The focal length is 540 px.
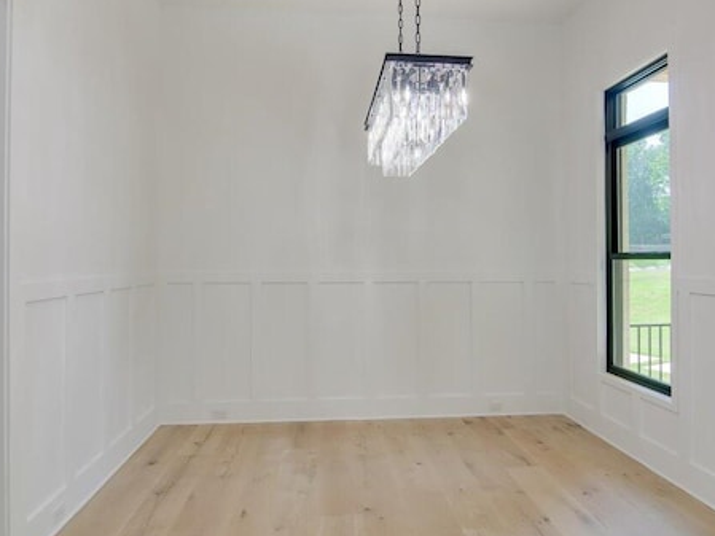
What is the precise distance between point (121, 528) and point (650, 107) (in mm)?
3707

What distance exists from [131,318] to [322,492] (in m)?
1.70

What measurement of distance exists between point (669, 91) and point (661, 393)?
1731 millimetres

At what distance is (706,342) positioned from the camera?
8.78 ft

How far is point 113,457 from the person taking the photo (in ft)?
10.8

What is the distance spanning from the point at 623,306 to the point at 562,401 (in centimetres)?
106

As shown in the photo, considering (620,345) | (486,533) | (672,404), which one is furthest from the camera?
(620,345)

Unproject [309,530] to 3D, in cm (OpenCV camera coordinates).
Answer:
(-21, 120, 252)

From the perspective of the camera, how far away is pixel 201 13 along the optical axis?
416cm

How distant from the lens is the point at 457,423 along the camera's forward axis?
13.4 feet

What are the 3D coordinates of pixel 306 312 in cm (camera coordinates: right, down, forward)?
(-39, 34, 421)

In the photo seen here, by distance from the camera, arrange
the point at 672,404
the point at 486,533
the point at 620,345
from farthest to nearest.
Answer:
1. the point at 620,345
2. the point at 672,404
3. the point at 486,533

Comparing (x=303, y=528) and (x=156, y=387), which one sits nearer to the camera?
(x=303, y=528)

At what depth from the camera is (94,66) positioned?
9.99ft

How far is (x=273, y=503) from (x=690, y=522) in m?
2.00

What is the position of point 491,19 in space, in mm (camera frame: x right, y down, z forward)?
(1072, -1988, 4254)

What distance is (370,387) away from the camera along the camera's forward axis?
4.24 m

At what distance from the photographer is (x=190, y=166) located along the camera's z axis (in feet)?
13.7

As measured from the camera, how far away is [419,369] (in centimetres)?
426

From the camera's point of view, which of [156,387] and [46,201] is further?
[156,387]

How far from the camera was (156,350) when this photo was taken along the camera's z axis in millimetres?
4145

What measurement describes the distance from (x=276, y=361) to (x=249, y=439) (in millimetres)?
624
